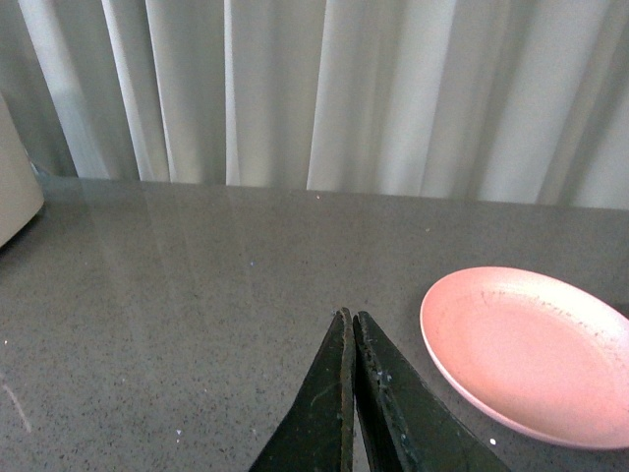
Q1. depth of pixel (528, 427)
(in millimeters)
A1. about 301 millimeters

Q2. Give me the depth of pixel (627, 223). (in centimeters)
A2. about 64.4 centimeters

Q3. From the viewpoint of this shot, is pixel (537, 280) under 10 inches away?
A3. no

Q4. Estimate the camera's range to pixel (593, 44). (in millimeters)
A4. about 563 millimeters

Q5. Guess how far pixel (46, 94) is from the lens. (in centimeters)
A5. about 71.2 centimeters

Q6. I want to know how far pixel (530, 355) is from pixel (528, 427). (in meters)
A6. about 0.112 meters

